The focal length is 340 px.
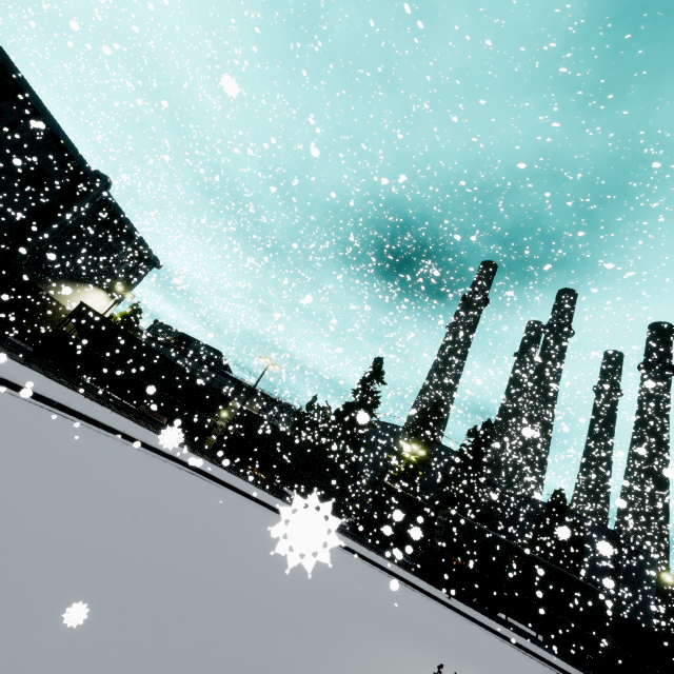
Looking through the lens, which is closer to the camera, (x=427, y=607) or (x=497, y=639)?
(x=427, y=607)

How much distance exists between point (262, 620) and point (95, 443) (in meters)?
7.03

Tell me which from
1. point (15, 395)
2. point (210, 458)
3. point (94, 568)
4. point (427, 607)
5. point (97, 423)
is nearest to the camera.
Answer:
point (94, 568)

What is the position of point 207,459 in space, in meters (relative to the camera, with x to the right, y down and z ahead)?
(-7.95, 7.56, 20.77)

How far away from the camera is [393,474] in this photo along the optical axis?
35406 mm

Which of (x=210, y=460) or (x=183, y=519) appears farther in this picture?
(x=210, y=460)

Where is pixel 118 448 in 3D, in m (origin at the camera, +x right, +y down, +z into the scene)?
(-6.42, 3.26, 9.90)

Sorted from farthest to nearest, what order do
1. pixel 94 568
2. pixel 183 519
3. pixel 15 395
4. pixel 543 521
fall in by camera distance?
pixel 543 521, pixel 15 395, pixel 183 519, pixel 94 568

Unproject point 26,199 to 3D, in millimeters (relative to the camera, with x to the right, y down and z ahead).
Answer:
(-25956, -11502, 28203)

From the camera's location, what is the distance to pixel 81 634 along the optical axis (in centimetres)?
237

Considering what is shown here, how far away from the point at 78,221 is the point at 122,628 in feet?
130

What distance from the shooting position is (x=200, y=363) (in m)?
39.1

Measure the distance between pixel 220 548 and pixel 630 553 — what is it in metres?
51.3

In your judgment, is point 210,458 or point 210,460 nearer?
point 210,460

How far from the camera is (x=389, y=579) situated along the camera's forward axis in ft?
50.8

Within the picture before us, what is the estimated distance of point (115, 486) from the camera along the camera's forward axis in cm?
618

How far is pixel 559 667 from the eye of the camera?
16.1 meters

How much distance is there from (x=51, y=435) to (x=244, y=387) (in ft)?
102

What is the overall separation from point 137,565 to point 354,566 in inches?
477

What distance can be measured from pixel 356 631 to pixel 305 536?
679cm

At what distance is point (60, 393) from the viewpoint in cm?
1207

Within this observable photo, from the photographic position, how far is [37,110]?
84.3ft

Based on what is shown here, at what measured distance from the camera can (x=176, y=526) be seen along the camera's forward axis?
5.91m
